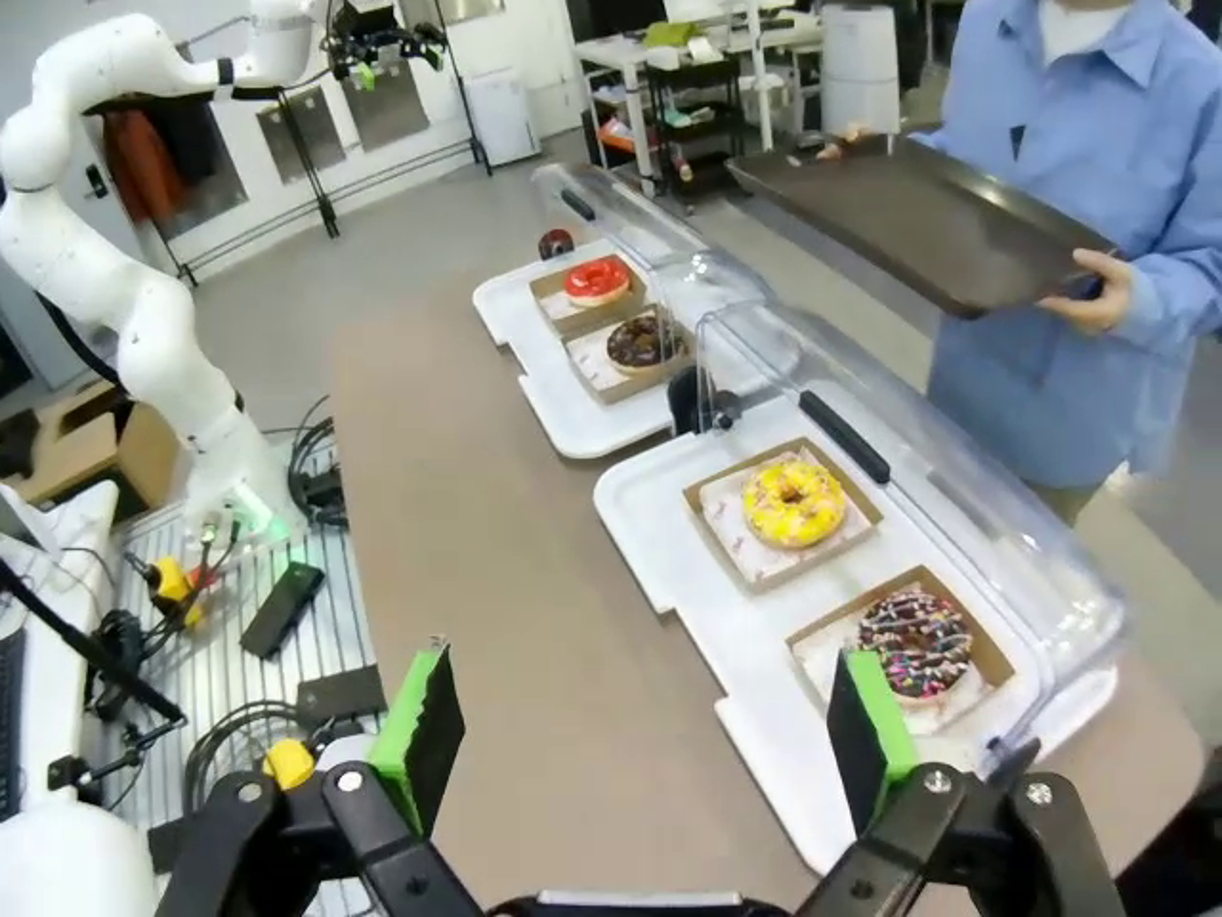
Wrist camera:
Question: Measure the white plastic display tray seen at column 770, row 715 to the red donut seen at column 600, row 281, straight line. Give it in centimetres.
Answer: 65 centimetres

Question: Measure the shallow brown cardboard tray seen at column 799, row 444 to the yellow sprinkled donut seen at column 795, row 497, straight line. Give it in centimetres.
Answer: 6 centimetres

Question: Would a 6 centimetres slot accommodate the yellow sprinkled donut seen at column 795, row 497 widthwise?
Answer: No

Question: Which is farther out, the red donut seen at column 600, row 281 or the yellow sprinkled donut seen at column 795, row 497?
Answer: The red donut

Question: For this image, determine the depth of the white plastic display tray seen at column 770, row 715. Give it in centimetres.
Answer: 51 centimetres

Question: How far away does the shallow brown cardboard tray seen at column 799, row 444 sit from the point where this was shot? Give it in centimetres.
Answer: 67 centimetres

